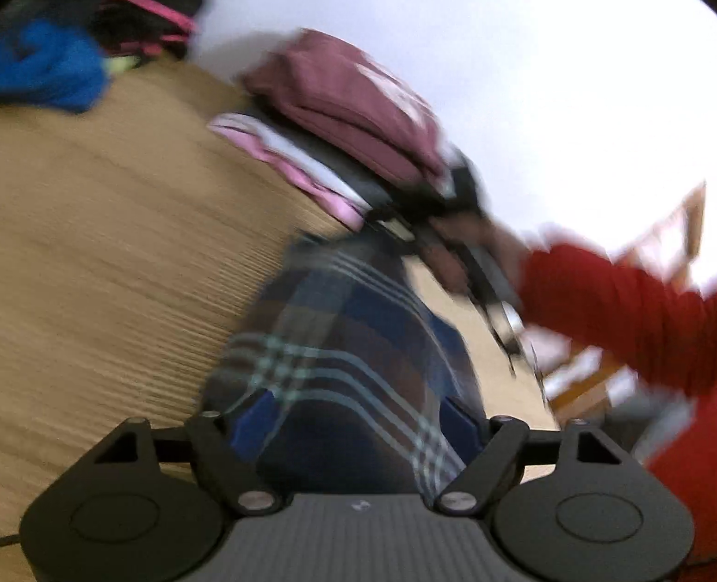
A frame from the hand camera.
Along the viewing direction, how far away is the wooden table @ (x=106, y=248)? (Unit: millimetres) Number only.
217

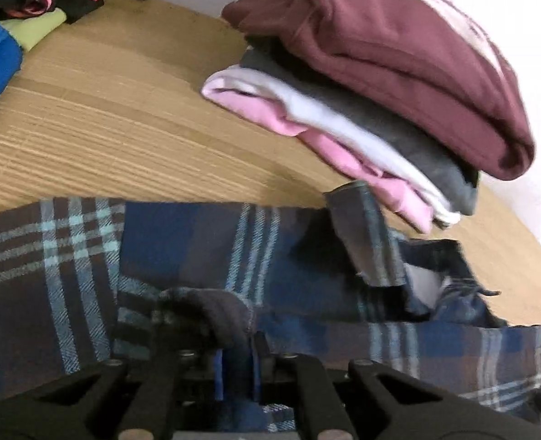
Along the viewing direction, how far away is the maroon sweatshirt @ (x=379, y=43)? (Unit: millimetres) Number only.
234

